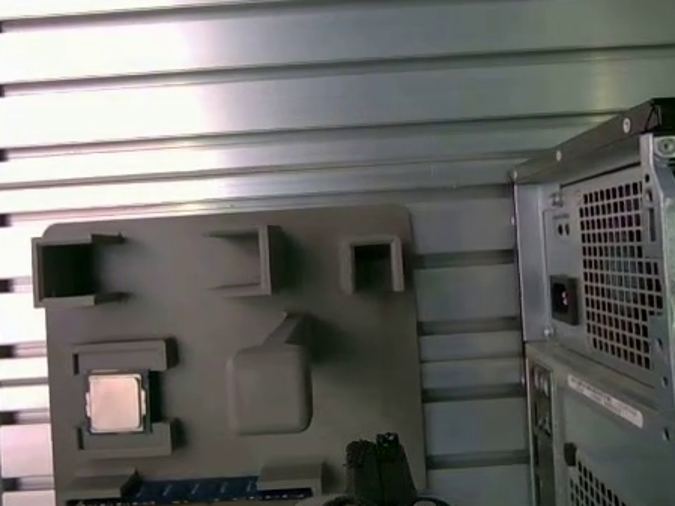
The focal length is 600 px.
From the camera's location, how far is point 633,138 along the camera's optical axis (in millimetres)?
200

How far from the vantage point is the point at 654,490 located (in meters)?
0.200

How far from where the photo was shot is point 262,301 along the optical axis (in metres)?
0.352

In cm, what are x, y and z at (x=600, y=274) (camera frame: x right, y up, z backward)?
(11.9, -1.0, -26.8)

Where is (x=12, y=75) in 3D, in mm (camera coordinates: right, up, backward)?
(-200, 110, -362)

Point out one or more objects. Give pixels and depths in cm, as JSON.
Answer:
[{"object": "cpu", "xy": [116, 403], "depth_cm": 34.0}]

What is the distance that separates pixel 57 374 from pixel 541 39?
35.3 cm

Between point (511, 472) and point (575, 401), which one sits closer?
point (575, 401)

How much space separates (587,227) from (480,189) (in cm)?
8.5

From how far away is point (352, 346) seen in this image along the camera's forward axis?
1.155 feet

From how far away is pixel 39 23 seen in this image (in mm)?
362

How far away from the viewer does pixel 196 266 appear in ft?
1.157

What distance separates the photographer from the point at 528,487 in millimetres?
354

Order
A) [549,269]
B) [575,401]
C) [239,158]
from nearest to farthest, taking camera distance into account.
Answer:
[575,401] → [549,269] → [239,158]

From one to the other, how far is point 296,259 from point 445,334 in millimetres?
99

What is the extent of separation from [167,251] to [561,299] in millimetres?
226

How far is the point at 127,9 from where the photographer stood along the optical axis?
36.0cm

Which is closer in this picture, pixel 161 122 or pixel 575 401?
pixel 575 401
